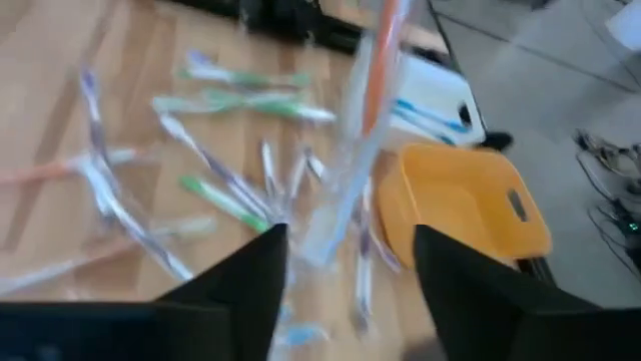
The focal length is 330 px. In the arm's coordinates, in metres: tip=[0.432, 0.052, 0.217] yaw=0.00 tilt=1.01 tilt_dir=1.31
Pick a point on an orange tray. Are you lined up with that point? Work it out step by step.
Orange tray: at (453, 189)
Where the gripper would land if lowered vertically: (234, 337)
Error right in the image ≈ 0.296 m
Error up in the image ≈ 0.223 m
Image right, in the arm's axes = (cos(yaw), sin(yaw)) = (cos(0.00), sin(0.00)) = (1.000, 0.000)
Image up, in the arm's axes = (-sin(yaw), cos(yaw)) = (0.000, 1.000)
Move = error right · image right + error up · image up = 0.296 · (1.000, 0.000) + 0.223 · (0.000, 1.000) = (0.296, 0.223) m
Goal = tip + move = (0.432, 0.052) + (0.296, 0.223) = (0.728, 0.275) m
Distance to move = √(0.296² + 0.223²) = 0.371 m
Lined up (within 0.02 m)? 0.371 ≥ 0.02, so no
